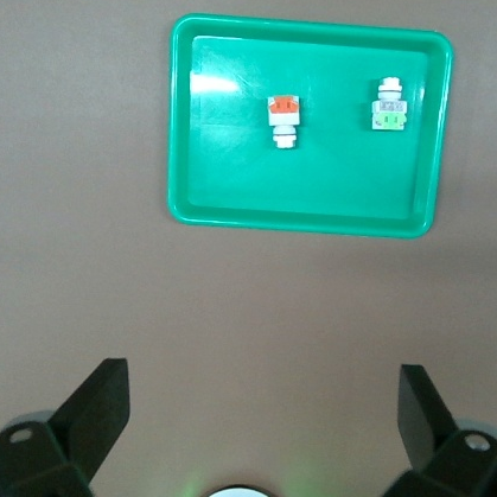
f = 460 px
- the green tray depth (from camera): 60.1 cm.
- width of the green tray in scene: 33.5 cm.
